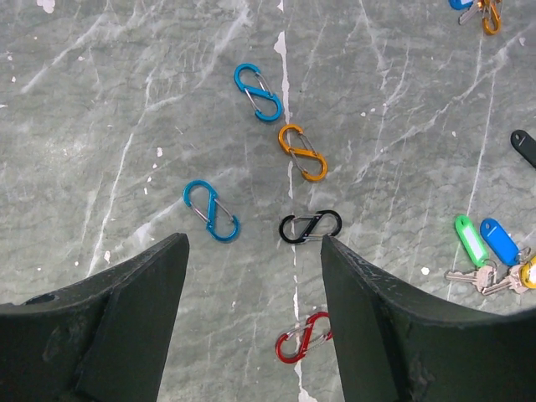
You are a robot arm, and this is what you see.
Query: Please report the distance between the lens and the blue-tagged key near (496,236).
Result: Somewhere near 29.5 cm.
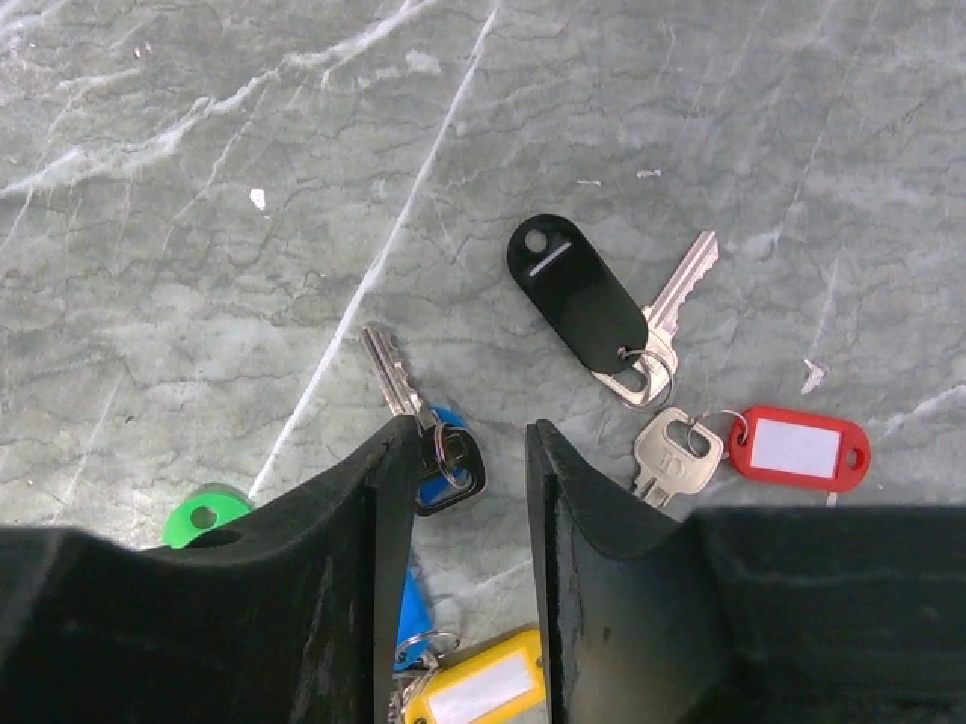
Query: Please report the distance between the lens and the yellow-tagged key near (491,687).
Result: Somewhere near 16.8 cm.
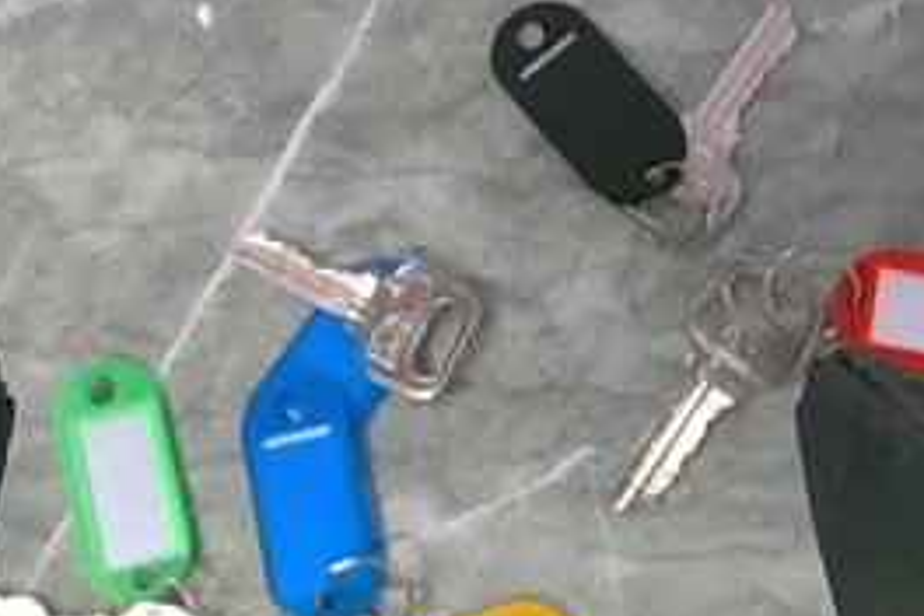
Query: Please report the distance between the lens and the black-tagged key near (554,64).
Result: Somewhere near 27.7 cm.
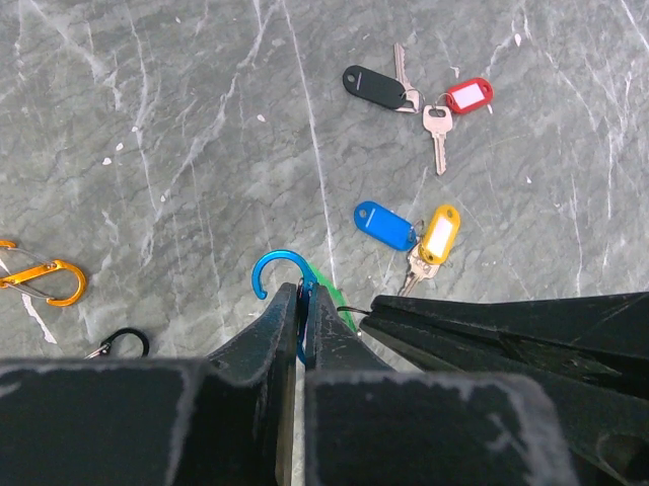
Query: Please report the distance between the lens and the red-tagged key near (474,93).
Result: Somewhere near 30.9 cm.
